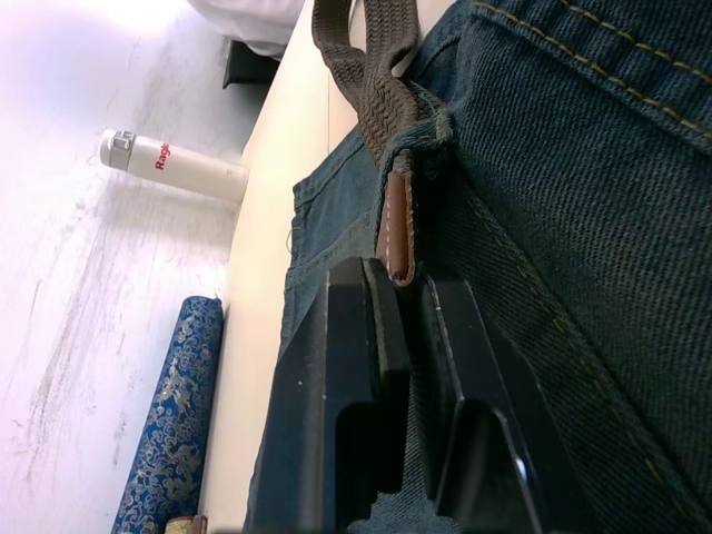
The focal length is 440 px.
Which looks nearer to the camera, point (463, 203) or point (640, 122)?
point (640, 122)

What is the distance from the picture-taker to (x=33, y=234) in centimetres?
61.0

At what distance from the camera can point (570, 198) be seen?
3.23 inches

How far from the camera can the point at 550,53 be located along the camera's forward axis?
0.086 metres

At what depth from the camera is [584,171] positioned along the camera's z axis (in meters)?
0.080

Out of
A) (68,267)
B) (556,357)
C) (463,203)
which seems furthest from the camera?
(68,267)

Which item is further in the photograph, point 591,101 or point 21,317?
point 21,317

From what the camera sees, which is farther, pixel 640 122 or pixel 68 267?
pixel 68 267

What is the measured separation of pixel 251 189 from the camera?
643mm

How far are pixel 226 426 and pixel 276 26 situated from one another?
24.13 inches

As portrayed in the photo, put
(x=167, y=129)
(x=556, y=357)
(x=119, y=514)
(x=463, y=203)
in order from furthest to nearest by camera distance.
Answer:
(x=167, y=129) > (x=119, y=514) > (x=463, y=203) > (x=556, y=357)

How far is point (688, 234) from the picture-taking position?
6.7 centimetres

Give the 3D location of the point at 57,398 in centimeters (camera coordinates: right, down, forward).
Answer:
(-35.6, 16.2, 52.3)

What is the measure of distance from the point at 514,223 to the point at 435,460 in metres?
0.054

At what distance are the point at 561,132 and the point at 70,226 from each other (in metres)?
0.711

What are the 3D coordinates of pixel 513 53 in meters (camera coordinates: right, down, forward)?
(0.035, -0.045, 0.093)

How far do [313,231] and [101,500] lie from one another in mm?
415

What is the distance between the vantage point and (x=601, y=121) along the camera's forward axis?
0.079 m

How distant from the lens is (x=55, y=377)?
535 millimetres

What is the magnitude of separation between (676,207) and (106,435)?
61.1cm

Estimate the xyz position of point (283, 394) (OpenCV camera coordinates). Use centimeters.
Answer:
(-1.0, 1.9, 6.3)

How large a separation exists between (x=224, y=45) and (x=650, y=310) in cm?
103.9

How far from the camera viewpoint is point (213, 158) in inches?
27.18
